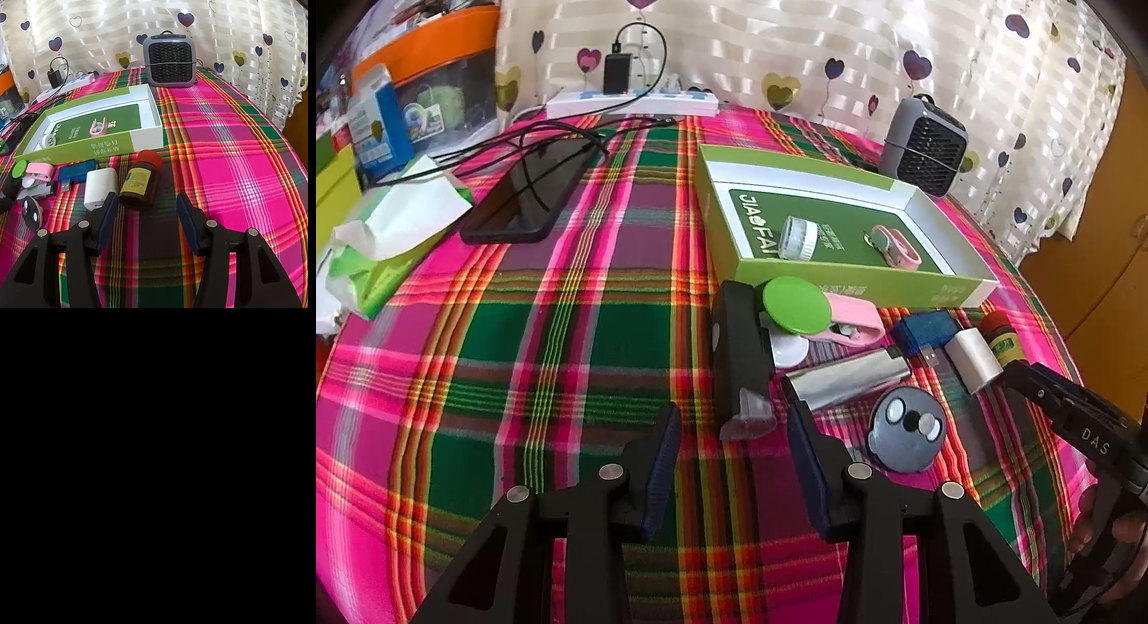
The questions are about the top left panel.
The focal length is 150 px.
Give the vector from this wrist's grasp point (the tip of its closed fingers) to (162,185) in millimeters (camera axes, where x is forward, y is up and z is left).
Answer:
(21, 8, -14)

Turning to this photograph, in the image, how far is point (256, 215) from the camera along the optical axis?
11.2 centimetres

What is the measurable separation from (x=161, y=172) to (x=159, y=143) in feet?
0.126

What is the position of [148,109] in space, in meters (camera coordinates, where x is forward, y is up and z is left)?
(0.253, 0.080, 0.010)

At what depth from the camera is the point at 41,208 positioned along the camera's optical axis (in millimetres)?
126

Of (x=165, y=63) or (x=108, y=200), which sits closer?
(x=108, y=200)

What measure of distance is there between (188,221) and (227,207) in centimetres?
6.7

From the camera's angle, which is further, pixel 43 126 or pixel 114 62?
pixel 114 62

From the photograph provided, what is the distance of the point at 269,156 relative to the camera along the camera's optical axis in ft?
0.526

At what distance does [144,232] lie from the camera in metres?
0.117

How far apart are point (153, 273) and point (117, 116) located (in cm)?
23.8

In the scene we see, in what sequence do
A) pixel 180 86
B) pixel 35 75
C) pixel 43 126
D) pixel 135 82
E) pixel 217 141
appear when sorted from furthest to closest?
1. pixel 35 75
2. pixel 135 82
3. pixel 180 86
4. pixel 43 126
5. pixel 217 141

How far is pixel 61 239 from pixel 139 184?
77mm

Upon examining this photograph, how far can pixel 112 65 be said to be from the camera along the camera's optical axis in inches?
19.18

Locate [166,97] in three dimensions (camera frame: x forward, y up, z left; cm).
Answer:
(27.8, 11.2, -2.7)

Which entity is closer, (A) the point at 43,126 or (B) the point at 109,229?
(B) the point at 109,229

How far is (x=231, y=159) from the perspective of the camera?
0.164 m

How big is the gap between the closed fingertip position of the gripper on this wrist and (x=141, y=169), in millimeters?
27

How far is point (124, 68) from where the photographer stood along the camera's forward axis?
1.647ft

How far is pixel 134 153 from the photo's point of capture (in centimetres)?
18.3

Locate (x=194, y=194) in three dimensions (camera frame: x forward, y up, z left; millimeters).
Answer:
(138, -40, -41)

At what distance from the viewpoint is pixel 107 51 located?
1.436ft

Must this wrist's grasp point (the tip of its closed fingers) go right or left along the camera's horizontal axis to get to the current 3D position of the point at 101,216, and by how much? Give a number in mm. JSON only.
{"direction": "left", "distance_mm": 26}

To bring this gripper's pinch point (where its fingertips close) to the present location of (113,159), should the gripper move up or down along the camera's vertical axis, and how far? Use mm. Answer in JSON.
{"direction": "up", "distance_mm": 34}

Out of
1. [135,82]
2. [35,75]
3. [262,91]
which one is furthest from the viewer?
[262,91]

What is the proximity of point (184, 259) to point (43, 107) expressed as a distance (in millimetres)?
536

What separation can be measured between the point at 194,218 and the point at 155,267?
0.060 m
